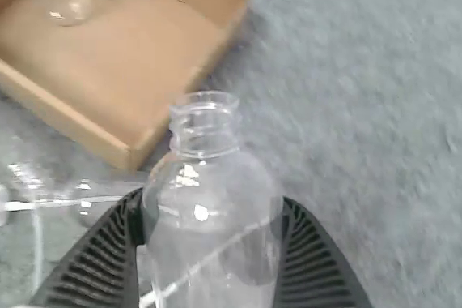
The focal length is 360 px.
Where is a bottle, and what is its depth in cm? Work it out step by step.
Pixel: (213, 202)
Endpoints: (142, 214), (280, 214)
Span in the image = 280 - 142 = 138 px
True span ≈ 4.6 cm
Depth = focal length * true span / span in the image = 360 * 4.6 / 138 = 12.0 cm
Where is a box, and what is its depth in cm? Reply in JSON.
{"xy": [102, 79], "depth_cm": 28.5}
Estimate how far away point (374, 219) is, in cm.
28.4
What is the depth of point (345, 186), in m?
0.289
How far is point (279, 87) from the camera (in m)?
0.313
